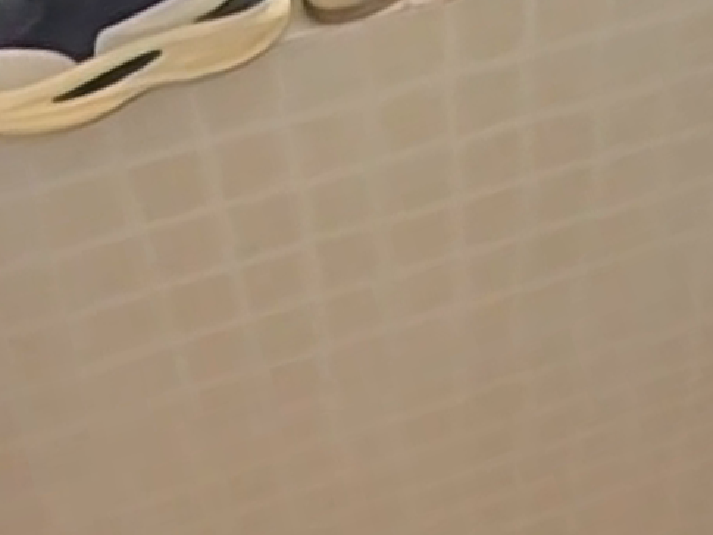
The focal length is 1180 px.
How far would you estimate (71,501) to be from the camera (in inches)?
49.96

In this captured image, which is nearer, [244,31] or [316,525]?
[244,31]

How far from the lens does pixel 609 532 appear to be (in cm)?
153.3

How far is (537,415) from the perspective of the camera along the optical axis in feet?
4.50

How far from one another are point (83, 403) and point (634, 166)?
1.977 ft

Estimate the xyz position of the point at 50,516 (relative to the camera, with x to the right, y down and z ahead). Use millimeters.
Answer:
(-325, 265, 1272)

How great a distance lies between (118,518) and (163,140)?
500mm

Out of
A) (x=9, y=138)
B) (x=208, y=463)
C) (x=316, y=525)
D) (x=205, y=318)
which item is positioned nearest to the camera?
(x=9, y=138)

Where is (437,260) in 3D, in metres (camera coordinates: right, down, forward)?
(0.081, -0.007, 1.181)

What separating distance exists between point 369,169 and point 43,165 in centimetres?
29.7

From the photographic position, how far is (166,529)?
135.8cm

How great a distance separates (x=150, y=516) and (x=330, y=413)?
23.3 cm

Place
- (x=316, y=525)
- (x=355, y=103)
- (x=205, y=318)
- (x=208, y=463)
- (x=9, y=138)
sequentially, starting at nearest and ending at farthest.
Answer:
1. (x=9, y=138)
2. (x=355, y=103)
3. (x=205, y=318)
4. (x=208, y=463)
5. (x=316, y=525)

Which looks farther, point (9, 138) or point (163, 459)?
point (163, 459)

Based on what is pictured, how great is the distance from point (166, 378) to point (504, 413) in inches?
15.79

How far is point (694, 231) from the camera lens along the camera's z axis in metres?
1.31

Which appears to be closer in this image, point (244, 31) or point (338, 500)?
point (244, 31)

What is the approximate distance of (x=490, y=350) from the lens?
1290 mm

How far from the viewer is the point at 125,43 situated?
2.963 ft

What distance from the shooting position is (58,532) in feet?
4.23

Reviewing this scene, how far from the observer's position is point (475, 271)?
3.944ft

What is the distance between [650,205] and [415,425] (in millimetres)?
363

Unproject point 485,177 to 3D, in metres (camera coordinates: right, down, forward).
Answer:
(0.124, -0.086, 1.127)
